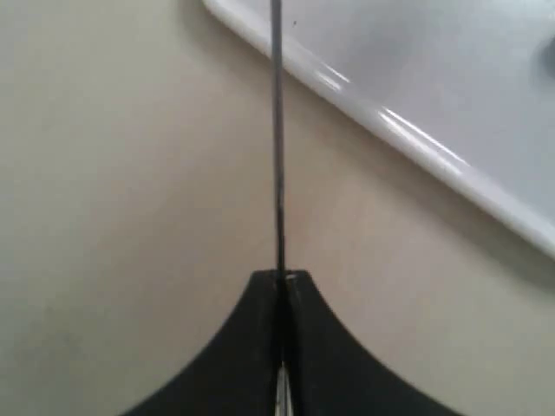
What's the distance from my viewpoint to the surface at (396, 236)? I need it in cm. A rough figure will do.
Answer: 21 centimetres
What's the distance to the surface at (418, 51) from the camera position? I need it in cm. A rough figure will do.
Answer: 23 centimetres
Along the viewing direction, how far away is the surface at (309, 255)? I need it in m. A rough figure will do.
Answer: 0.21 metres
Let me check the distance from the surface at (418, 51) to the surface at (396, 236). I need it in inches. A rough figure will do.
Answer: 4 inches
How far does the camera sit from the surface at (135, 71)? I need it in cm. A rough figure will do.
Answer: 22 centimetres
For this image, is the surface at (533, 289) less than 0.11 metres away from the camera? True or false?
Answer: False
